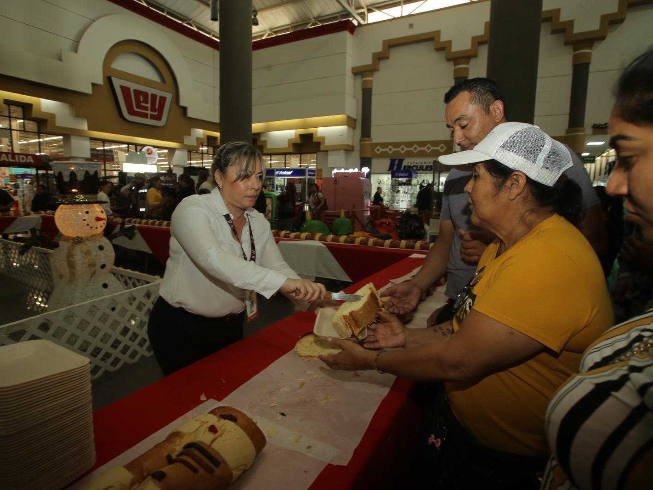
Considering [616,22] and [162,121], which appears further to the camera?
[162,121]

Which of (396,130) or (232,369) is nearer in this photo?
(232,369)

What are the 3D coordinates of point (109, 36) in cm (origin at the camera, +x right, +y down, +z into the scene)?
(-809, -776, 1330)

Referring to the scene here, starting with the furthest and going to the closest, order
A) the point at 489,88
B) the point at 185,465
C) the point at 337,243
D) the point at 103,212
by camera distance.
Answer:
the point at 337,243, the point at 103,212, the point at 489,88, the point at 185,465

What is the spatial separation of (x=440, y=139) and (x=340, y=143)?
454cm

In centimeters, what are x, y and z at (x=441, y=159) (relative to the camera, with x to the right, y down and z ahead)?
(45, -34, 139)

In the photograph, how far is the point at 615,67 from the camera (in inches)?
469

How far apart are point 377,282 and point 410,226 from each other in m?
5.73

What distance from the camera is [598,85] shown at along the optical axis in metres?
12.4

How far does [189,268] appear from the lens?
5.90 ft

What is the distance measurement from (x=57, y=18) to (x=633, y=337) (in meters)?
17.3

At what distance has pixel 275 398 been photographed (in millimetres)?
1271

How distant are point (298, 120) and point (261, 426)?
17806 millimetres

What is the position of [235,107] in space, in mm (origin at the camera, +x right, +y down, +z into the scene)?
(-1762, -2677, 6928)

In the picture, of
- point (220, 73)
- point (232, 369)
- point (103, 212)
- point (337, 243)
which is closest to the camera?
point (232, 369)

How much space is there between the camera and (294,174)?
18.1 m

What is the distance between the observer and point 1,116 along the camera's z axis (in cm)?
1181

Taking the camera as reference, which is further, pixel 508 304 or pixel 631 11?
pixel 631 11

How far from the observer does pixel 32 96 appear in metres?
11.5

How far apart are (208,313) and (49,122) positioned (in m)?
14.1

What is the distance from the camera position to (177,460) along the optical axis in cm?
81

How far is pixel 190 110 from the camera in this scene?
1645 cm

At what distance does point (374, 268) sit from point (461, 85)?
2.83m
